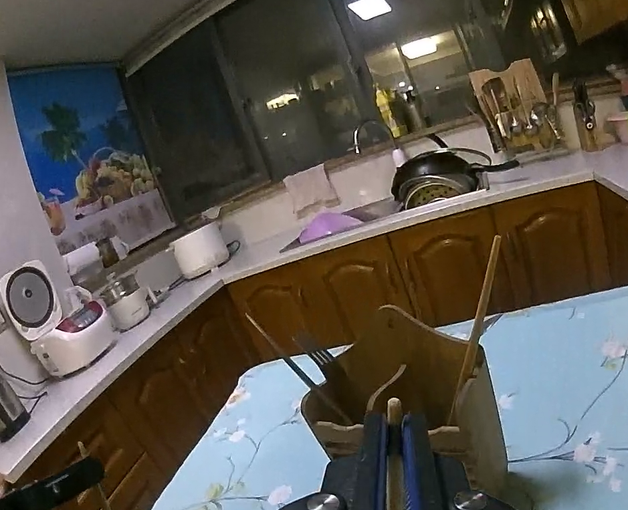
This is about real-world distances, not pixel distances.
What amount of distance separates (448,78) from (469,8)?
14.26 inches

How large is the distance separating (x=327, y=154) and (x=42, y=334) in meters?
1.439

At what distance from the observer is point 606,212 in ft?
3.025

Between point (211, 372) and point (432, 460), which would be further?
point (211, 372)

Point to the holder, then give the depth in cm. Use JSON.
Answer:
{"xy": [414, 392], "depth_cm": 30.8}

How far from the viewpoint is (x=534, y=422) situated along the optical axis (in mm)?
329

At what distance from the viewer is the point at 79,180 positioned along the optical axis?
1783 millimetres

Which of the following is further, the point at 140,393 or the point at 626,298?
the point at 140,393

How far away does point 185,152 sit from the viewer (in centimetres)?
214.9

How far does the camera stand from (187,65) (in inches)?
79.43

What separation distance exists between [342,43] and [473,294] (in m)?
1.301

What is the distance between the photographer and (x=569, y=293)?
42.34 inches

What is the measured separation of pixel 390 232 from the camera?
123.2 centimetres

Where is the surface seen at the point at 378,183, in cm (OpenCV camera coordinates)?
(26.3, -30.4, 170.1)

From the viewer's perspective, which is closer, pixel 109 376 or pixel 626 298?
pixel 626 298

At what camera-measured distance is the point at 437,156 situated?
1.267 meters

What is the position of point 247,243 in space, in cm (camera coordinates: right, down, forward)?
(-33.9, -6.2, 206.2)

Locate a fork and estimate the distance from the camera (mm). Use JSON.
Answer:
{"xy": [322, 360], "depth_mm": 342}

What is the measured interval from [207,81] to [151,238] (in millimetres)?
871
